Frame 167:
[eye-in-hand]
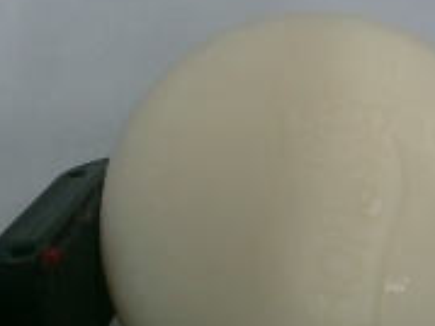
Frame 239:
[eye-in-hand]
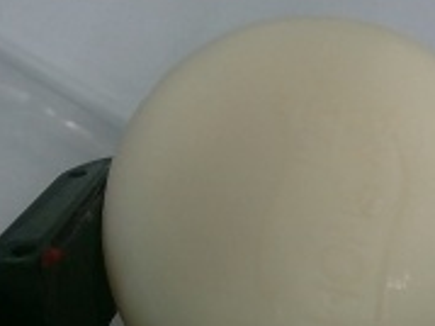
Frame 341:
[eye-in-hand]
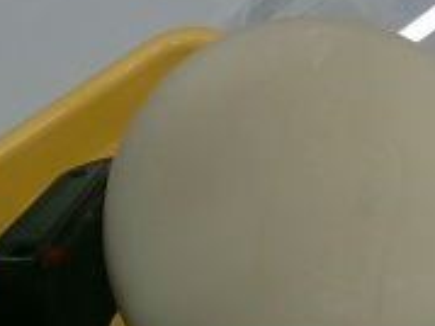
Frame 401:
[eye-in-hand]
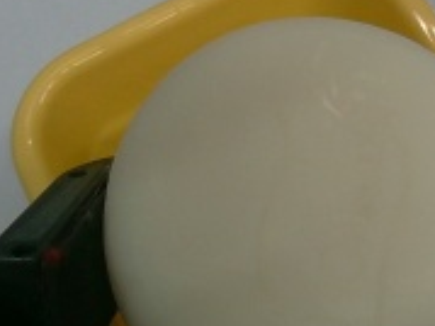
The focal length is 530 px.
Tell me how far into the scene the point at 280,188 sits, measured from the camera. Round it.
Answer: Approx. 0.07 m
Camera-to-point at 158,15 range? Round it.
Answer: Approx. 0.11 m
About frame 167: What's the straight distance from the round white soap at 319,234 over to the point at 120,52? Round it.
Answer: Approx. 0.08 m
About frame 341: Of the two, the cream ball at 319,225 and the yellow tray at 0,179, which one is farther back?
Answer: The yellow tray
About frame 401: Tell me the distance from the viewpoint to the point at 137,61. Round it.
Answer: Approx. 0.12 m
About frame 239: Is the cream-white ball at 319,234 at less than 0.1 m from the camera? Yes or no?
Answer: Yes
